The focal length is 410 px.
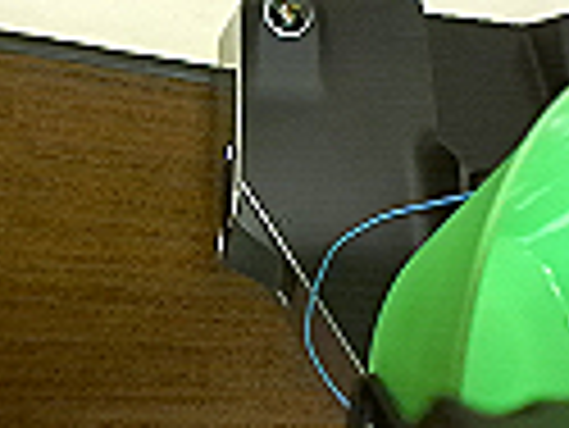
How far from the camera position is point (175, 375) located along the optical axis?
2.139ft

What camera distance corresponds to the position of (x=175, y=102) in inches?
28.02

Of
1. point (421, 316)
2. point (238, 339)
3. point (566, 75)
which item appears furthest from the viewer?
point (238, 339)

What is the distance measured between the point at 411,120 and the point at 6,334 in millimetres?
636

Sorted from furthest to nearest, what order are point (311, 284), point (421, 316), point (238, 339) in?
point (238, 339)
point (311, 284)
point (421, 316)

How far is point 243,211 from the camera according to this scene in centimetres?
40.7

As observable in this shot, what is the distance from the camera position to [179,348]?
659 millimetres

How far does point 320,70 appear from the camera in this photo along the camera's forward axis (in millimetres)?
459

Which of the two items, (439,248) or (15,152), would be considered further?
(15,152)

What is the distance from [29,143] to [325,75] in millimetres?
496

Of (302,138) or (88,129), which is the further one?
(88,129)

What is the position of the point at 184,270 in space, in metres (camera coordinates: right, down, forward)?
(-0.160, 0.092, 0.677)

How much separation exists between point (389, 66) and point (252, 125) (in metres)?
0.178

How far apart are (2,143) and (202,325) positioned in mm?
419

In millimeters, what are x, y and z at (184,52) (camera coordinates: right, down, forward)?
(-176, -286, 741)

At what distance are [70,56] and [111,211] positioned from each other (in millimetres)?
273

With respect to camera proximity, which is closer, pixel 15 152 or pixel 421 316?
pixel 421 316

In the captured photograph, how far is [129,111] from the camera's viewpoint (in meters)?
0.684

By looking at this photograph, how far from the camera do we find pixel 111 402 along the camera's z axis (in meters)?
0.630

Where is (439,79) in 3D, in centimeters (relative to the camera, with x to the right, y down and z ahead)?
(19.9, -17.3, 51.9)

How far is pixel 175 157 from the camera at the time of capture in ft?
2.178

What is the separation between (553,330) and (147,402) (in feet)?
1.999

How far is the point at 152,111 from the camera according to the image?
0.686m
